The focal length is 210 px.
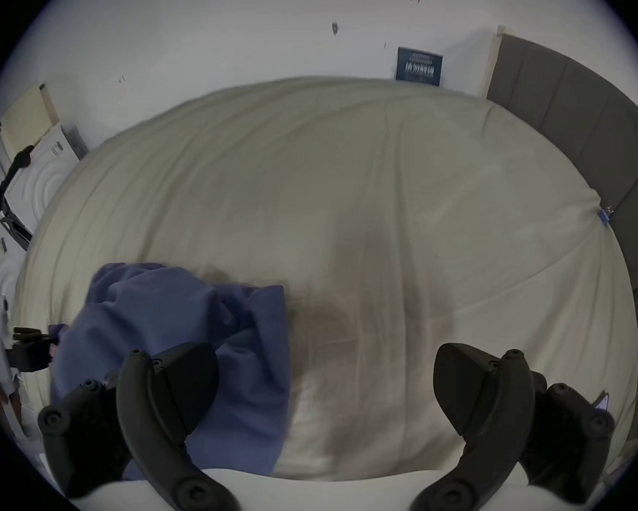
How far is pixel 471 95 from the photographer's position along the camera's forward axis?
0.513 metres

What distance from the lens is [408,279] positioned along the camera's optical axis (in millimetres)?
152

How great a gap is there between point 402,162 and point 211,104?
0.560 meters

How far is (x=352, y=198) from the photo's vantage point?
0.197 m

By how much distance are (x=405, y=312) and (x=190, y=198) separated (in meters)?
0.260

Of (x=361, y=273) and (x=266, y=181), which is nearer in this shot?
(x=361, y=273)

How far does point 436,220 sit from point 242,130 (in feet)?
1.076

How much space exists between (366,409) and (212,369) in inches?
3.83

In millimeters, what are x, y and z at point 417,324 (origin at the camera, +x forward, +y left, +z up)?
(134, -70, -50)

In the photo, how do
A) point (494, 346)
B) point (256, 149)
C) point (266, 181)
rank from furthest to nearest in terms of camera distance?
point (256, 149)
point (266, 181)
point (494, 346)

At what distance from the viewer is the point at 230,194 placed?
0.215m

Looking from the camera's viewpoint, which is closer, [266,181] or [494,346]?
[494,346]

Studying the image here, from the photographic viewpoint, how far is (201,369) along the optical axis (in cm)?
7.5

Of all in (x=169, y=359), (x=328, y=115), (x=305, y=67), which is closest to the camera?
(x=169, y=359)

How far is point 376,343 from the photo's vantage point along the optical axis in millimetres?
132

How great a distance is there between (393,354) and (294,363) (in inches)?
2.66

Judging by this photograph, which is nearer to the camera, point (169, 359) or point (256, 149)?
point (169, 359)

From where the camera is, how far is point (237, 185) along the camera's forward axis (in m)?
0.222

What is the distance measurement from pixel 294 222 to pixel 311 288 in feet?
0.216

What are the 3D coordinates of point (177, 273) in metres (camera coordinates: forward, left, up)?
(0.132, 0.104, -0.014)

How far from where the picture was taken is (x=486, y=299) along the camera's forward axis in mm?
133

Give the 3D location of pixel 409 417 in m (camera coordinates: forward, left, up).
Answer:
(0.103, -0.059, -0.109)

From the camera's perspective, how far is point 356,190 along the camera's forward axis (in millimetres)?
202
